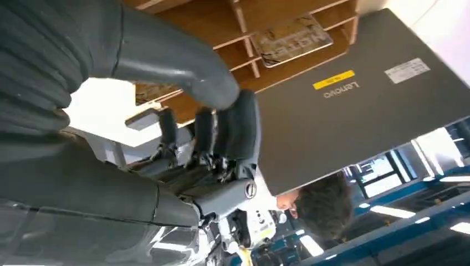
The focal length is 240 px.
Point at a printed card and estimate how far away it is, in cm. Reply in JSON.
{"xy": [291, 39], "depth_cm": 19.3}
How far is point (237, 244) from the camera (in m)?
2.07
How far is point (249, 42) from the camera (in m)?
0.21
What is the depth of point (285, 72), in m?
0.24
